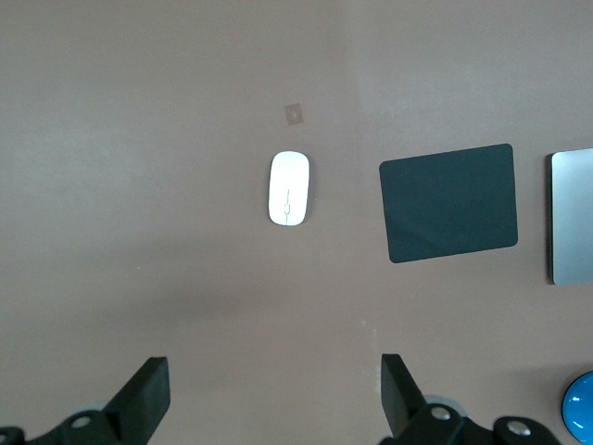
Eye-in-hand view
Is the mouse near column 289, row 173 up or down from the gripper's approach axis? up
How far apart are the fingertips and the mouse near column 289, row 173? ~16.0 inches
